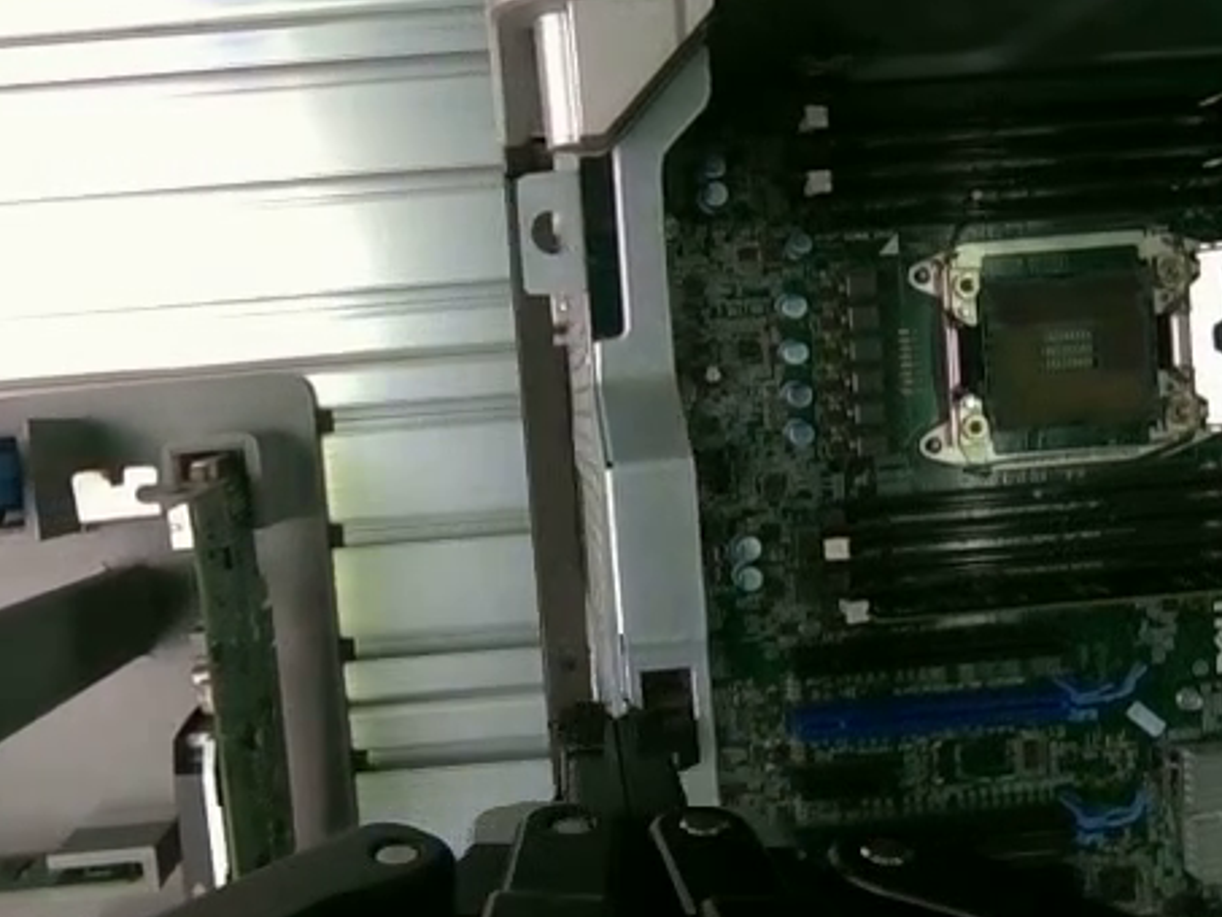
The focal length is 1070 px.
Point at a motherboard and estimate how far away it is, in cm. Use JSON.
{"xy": [1053, 378], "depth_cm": 34.9}
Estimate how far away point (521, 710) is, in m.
0.370
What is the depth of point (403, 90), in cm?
36.2
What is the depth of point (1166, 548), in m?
0.350
